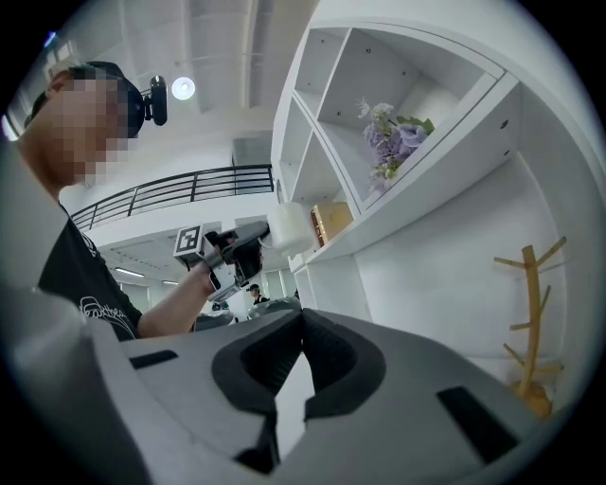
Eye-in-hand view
From the camera, how far is the surface at column 195, row 163, in cm? A rough figure will do.
About 272 cm
please estimate depth for the cup seen at column 289, row 226
Measure in cm. A rough figure will do.
About 28 cm
Say the depth of the surface at column 346, row 153. Measure in cm. A rough figure will do.
About 29 cm
Is the surface at column 421, row 149 less than 7.3 cm out from the lens?
No
Not the pixel distance, the real one: how far is the cup seen at column 289, row 226 from the surface at column 421, row 149, in cm? A rough figure will do.
About 24 cm
The surface at column 376, row 134 or the surface at column 173, row 188, which one's closer?
The surface at column 376, row 134
